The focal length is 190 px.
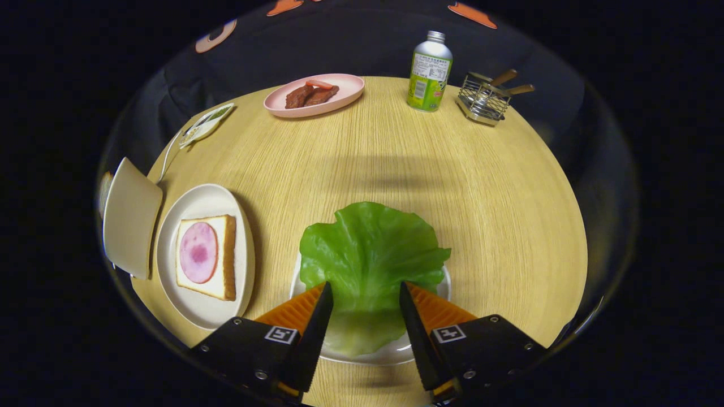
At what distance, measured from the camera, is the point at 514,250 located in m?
0.16

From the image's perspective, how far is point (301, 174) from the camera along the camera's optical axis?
0.684 ft

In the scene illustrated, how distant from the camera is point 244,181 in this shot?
0.21 meters

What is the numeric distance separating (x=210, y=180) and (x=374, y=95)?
0.33m

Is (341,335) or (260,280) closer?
(341,335)

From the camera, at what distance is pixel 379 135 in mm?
232

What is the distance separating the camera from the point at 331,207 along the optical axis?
0.616 feet

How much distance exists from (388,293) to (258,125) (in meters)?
0.36

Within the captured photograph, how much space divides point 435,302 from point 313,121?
0.31 m

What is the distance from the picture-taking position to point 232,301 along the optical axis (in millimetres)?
127

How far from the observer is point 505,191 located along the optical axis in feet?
0.63

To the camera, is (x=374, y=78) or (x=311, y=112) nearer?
(x=311, y=112)

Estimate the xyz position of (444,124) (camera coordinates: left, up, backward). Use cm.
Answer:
(-12.0, 15.4, -24.1)

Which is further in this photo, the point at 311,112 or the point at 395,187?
the point at 311,112

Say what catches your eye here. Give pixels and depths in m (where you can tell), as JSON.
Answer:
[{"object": "wooden table", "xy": [452, 186], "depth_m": 0.196}, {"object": "bottle", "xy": [430, 70]}, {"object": "wire rack", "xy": [483, 102]}, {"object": "bread slice", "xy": [218, 257], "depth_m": 0.137}, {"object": "round plate", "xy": [195, 308]}, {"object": "lettuce leaf", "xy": [370, 254], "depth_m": 0.139}]

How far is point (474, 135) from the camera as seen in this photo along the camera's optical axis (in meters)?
0.23

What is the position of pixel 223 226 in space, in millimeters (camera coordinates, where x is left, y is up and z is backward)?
(153, -19, -153)

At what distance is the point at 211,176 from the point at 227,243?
0.17 metres
